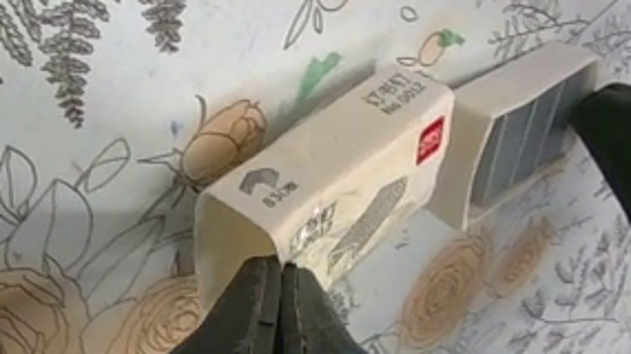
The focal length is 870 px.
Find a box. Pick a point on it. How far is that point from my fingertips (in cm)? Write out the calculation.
Where the fingertips would meet: at (280, 281), depth ~ 14.9 cm
Box: at (313, 202), depth ~ 14.5 cm
Forward = object depth - fingertip depth = 14.5 - 14.9 = -0.4 cm
Right of the fingertips ~ 0.6 cm
Down from the fingertips ~ -1.4 cm
Distance = sqrt(forward**2 + right**2 + down**2) = sqrt((-0.4)**2 + 0.6**2 + (-1.4)**2) = 1.6 cm
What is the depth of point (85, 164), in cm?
13.7
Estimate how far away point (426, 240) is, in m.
0.229
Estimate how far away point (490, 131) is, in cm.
19.0
